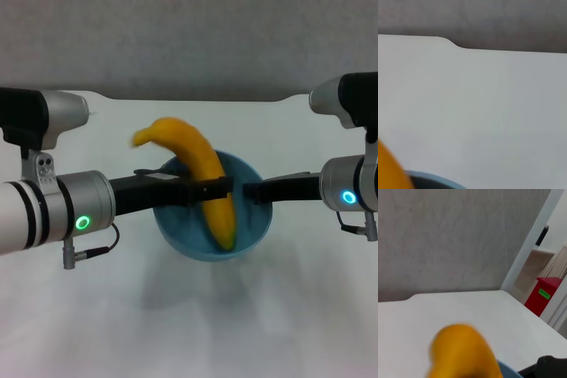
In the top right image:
1. Which is closest to the camera between pixel (x=558, y=152) and pixel (x=564, y=17)? Return JSON.
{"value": "pixel (x=558, y=152)"}
2. Is pixel (x=444, y=81) more than 90 cm from where the picture was taken? Return JSON.
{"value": false}
3. closer to camera: pixel (x=466, y=175) or pixel (x=449, y=108)? Return JSON.
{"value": "pixel (x=466, y=175)"}
